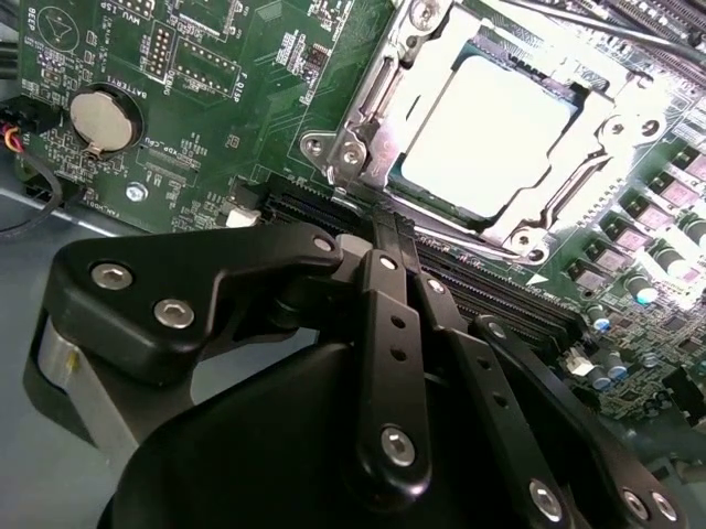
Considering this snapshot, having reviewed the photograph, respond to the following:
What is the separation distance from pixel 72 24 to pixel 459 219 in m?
0.139

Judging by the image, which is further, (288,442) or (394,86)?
(394,86)

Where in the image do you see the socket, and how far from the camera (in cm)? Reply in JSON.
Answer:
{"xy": [364, 132], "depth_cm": 14.0}

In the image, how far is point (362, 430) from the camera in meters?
0.062

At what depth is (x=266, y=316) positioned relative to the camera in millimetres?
106

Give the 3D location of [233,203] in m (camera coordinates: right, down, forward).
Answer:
(-0.040, -0.020, 0.149)

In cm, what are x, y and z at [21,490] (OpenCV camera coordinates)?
(-17.3, 12.0, 22.7)

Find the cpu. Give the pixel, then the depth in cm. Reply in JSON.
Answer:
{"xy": [485, 139], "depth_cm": 13.7}

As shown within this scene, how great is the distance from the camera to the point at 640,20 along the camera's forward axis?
12.1 centimetres

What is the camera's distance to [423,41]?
12.5 centimetres

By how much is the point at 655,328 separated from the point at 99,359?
20.9cm

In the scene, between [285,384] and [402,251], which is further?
[402,251]

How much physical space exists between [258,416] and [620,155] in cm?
14.2

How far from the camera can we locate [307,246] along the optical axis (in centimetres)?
10.8

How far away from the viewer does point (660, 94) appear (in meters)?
0.133

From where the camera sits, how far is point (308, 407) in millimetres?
72

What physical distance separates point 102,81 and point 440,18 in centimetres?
10.8

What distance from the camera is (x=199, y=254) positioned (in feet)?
0.286

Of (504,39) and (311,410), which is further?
(504,39)

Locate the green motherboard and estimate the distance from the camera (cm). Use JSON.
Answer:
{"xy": [221, 99], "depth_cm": 14.2}
